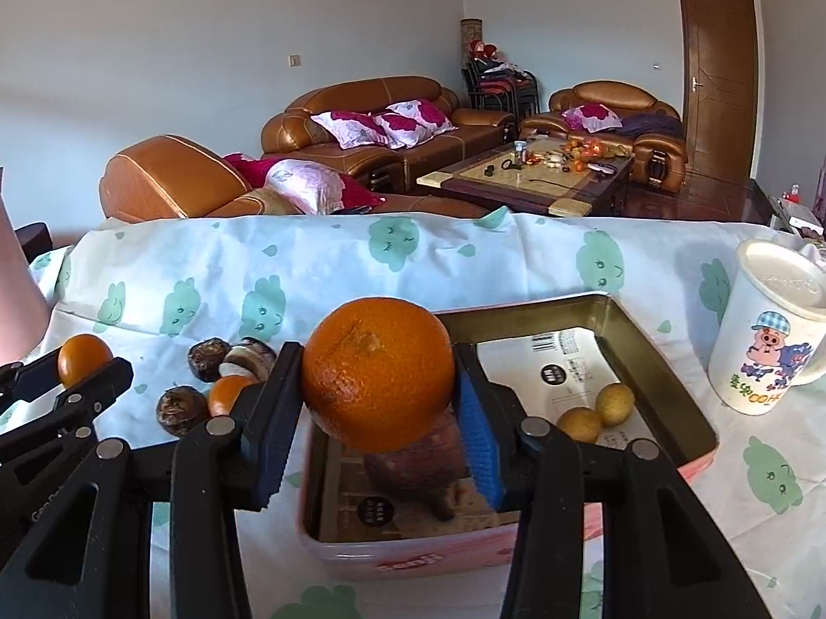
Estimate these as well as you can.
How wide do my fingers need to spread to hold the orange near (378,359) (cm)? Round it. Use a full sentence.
The orange near (378,359) is roughly 4 cm across.

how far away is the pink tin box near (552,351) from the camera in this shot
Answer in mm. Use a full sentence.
The distance between the lens and the pink tin box near (552,351) is 252 mm.

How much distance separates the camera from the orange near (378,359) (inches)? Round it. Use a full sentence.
Along the camera's viewing axis, the orange near (378,359) is 4 in out.

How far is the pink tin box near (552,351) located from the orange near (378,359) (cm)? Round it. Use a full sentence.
The orange near (378,359) lies at a distance from the pink tin box near (552,351) of about 20 cm.

